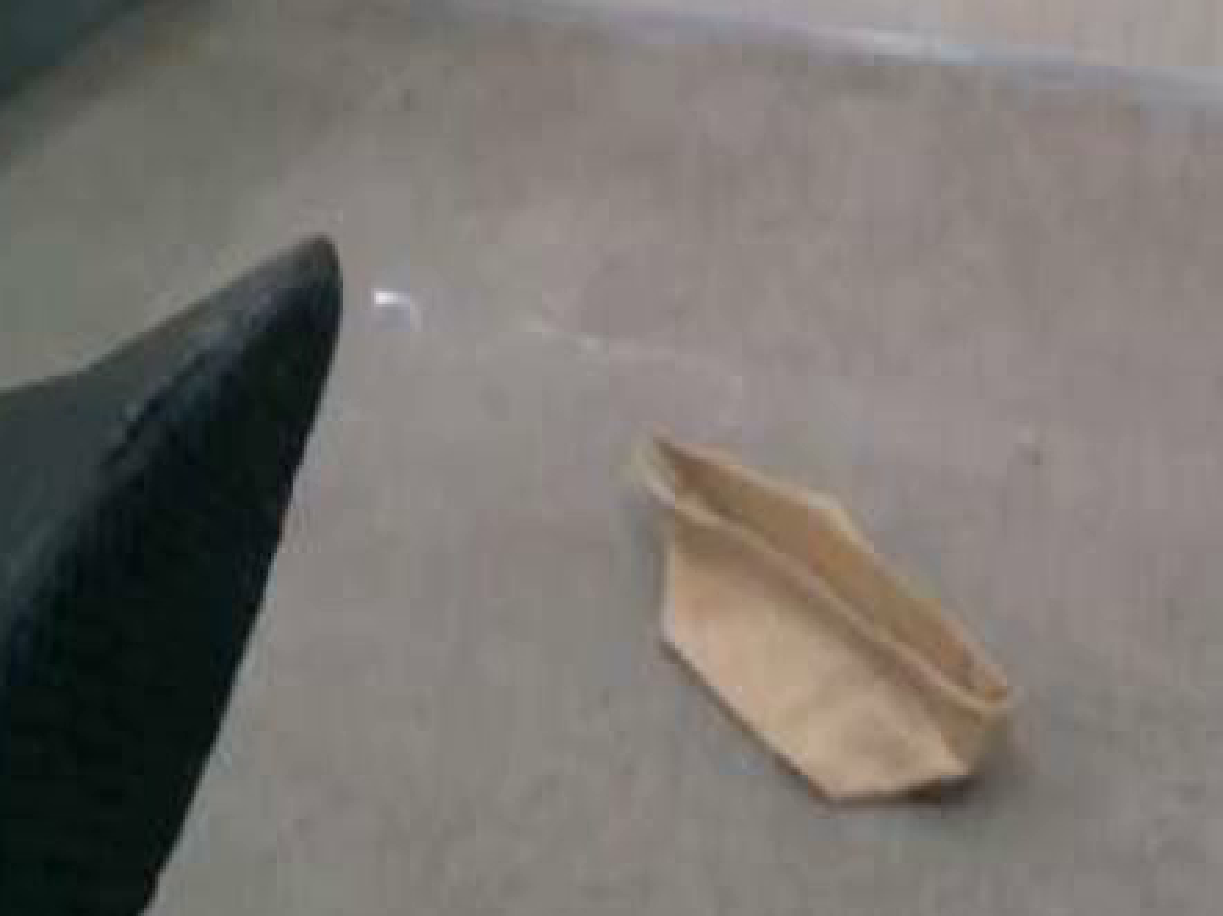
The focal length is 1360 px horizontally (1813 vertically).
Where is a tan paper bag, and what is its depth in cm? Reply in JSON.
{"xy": [839, 662], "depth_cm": 57.5}
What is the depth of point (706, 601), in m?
0.612
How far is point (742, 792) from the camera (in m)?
0.541
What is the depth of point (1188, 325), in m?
0.821
